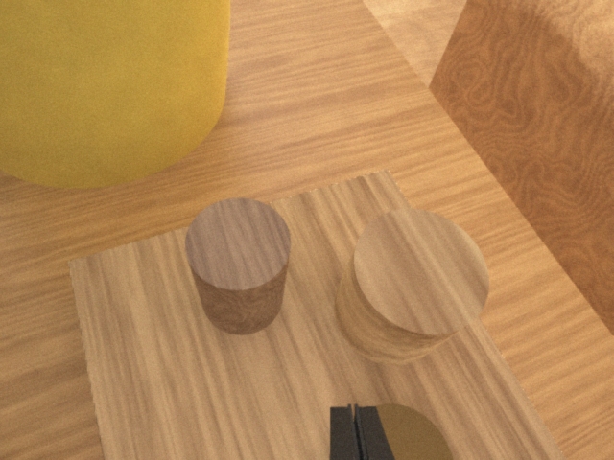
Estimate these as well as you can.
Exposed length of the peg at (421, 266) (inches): 1.8
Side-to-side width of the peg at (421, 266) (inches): 2.0
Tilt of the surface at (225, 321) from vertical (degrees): 0
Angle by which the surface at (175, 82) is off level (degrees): 86
